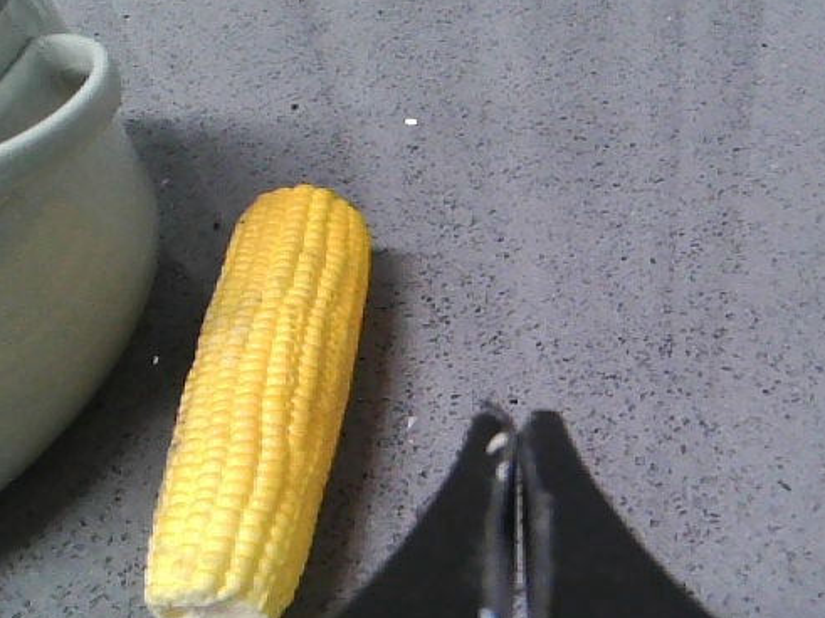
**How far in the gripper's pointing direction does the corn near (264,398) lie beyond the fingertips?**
10.8cm

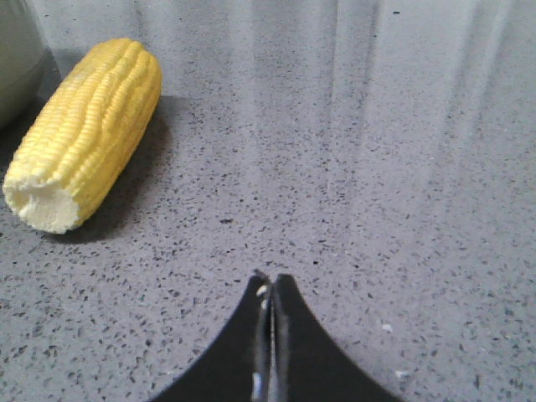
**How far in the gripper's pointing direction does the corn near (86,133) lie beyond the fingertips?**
9.2cm

